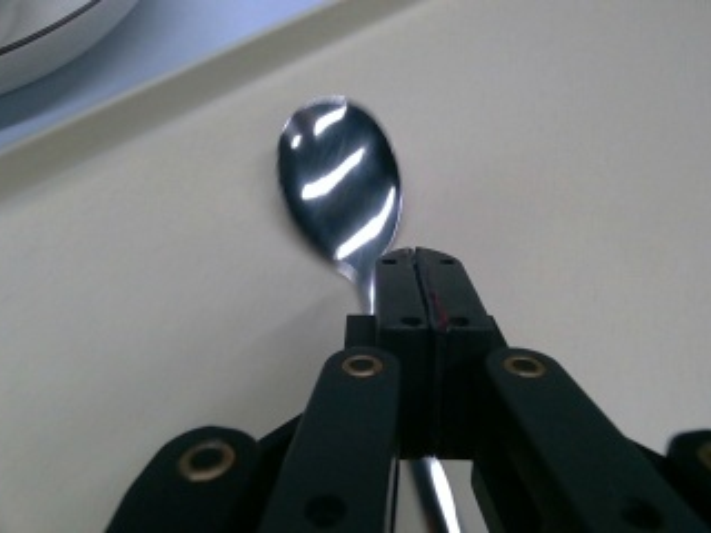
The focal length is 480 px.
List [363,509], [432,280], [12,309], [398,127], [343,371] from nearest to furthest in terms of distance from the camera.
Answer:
[363,509] < [343,371] < [432,280] < [12,309] < [398,127]

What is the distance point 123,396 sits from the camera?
0.411ft

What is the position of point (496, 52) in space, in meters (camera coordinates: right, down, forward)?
(0.056, -0.085, 0.190)

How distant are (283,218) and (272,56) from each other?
66 mm

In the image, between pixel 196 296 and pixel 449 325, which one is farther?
pixel 196 296

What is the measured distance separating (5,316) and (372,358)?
0.374 feet

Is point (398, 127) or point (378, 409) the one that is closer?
point (378, 409)

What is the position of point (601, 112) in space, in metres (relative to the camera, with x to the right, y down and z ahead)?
(0.093, -0.059, 0.180)

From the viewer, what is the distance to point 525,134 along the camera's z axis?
6.79 inches

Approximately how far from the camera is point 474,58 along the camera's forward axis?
18.8 cm

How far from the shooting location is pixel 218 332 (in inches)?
5.29

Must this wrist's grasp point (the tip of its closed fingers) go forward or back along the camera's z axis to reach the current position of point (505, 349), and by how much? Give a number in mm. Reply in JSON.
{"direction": "back", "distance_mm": 38}

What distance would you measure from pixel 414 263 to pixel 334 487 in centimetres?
6.5

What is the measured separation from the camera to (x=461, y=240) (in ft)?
0.497

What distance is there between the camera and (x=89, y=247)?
0.143 m

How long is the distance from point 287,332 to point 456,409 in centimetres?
6.6

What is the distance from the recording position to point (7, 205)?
0.146 metres

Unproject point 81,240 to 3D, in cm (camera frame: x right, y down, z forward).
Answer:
(-8.1, -0.8, 14.4)

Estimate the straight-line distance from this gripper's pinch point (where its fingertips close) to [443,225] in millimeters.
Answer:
48

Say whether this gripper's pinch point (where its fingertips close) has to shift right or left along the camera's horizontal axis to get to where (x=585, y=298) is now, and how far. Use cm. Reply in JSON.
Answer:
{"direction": "right", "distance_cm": 5.8}

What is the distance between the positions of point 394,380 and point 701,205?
0.153 meters

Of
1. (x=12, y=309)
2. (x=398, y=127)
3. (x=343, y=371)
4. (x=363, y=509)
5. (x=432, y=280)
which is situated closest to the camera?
(x=363, y=509)

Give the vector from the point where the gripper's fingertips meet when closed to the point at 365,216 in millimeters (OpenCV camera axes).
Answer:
(-9, -22, 27)

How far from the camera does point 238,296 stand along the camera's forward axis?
0.139 metres

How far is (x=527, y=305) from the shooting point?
143 mm

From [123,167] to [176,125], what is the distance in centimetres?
2.3

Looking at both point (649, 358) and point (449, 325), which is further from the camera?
point (649, 358)
